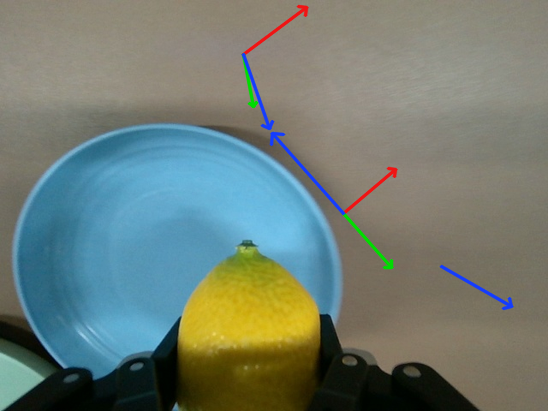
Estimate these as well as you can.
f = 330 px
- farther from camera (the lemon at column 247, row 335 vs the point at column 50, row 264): point at column 50, row 264
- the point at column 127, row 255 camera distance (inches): 8.4
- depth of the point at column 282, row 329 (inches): 4.7
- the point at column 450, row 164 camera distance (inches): 8.0
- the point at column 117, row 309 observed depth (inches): 8.6
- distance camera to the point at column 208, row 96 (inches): 7.7
